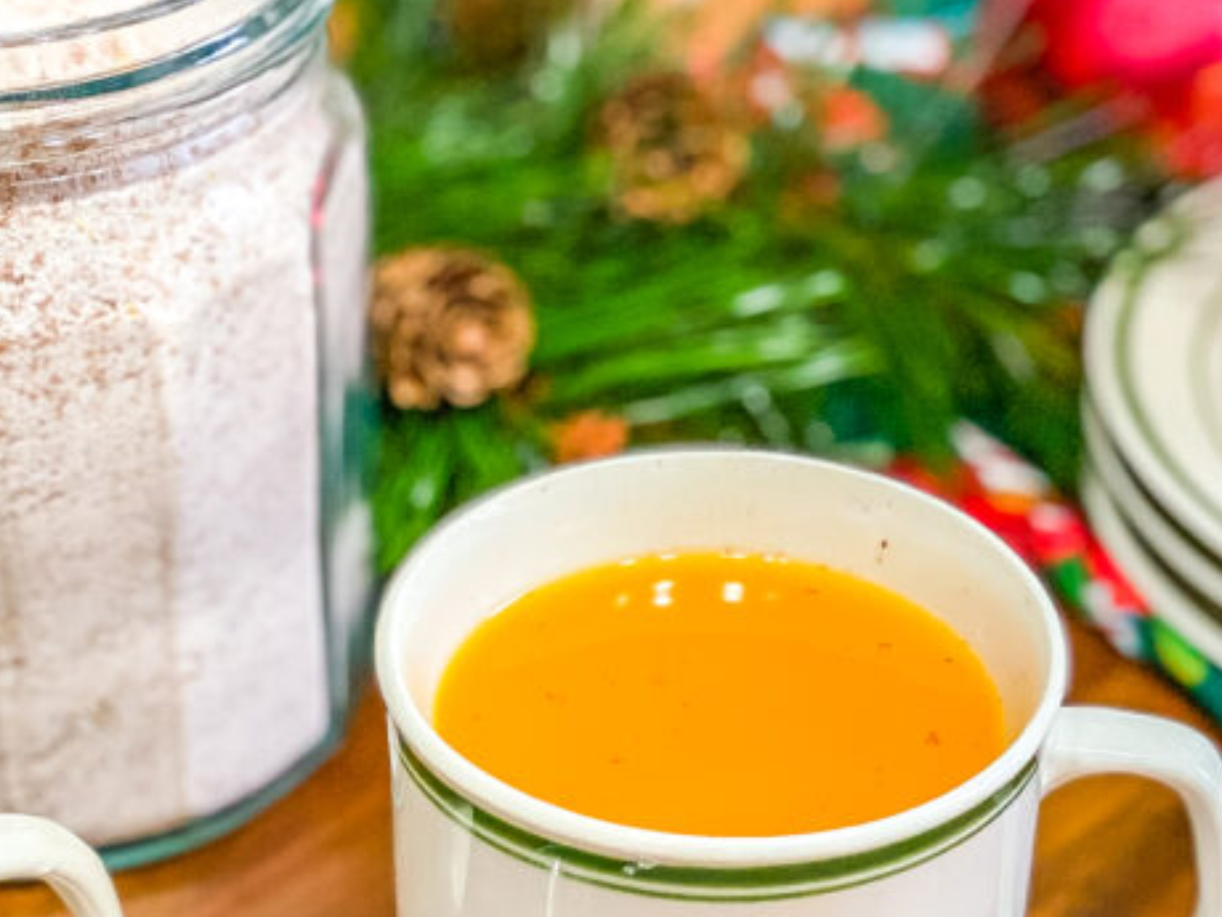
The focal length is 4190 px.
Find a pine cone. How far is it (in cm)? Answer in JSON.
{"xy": [447, 328], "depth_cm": 63.9}
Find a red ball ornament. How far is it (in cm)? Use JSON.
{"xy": [1154, 27], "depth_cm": 70.6}
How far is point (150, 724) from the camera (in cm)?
57.8
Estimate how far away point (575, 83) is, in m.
0.713
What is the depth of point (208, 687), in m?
0.579
